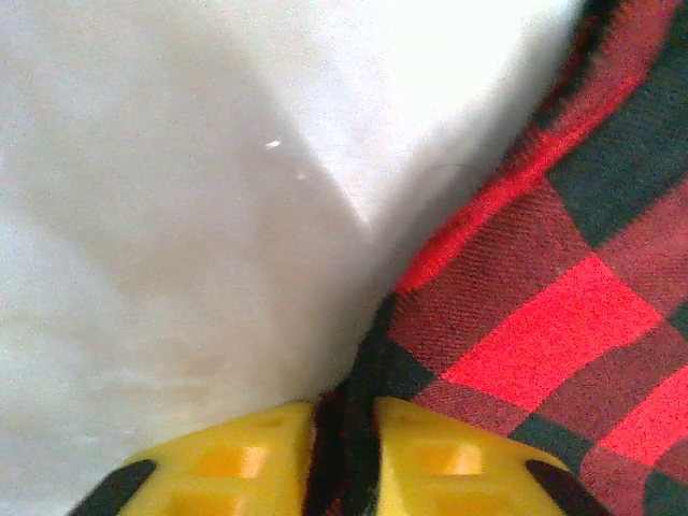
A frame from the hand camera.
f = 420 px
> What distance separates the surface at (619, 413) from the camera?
Its depth is about 11.6 cm.
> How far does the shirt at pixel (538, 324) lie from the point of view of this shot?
Approximately 9.0 cm.
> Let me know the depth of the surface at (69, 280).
It's about 6.0 cm away.
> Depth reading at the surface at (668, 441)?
13.0 cm.
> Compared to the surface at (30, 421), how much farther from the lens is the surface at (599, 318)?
The surface at (599, 318) sits 2.8 cm further back.
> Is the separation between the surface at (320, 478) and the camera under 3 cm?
No
